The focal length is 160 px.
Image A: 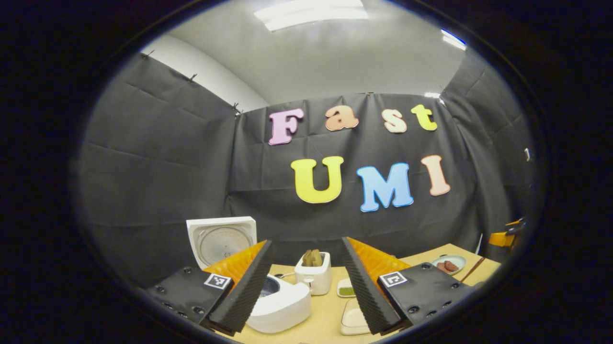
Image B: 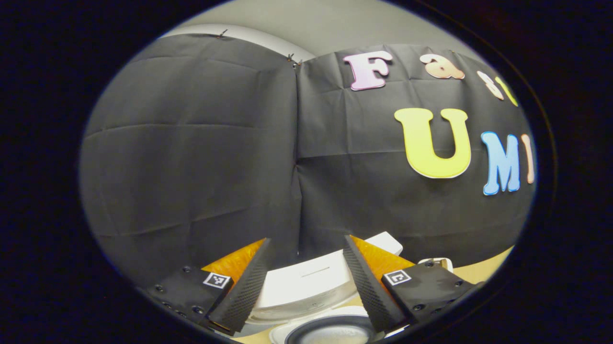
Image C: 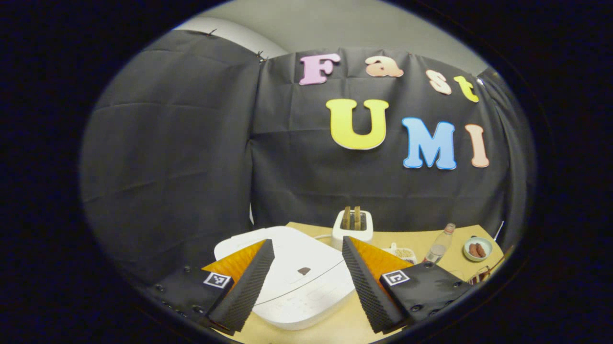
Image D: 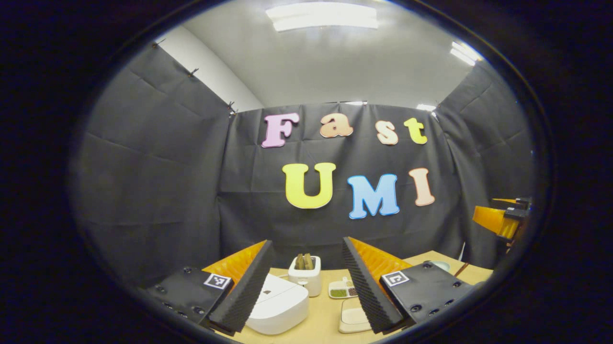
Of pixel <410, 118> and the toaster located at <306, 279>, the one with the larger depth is pixel <410, 118>.
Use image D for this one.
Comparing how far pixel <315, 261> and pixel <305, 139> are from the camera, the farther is pixel <305, 139>.
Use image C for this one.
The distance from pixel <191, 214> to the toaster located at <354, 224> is 80cm.
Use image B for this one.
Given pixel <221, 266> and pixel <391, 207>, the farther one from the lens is pixel <391, 207>.
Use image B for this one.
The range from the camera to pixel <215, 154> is 53cm.
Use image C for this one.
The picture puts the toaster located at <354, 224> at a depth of 51cm.
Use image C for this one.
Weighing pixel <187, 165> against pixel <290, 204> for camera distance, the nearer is pixel <187, 165>.
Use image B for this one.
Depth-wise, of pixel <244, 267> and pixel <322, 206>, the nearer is pixel <244, 267>.
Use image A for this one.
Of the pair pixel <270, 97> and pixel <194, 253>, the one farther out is pixel <270, 97>.
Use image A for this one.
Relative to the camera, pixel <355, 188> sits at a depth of 91cm.
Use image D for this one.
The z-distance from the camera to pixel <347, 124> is 110cm.
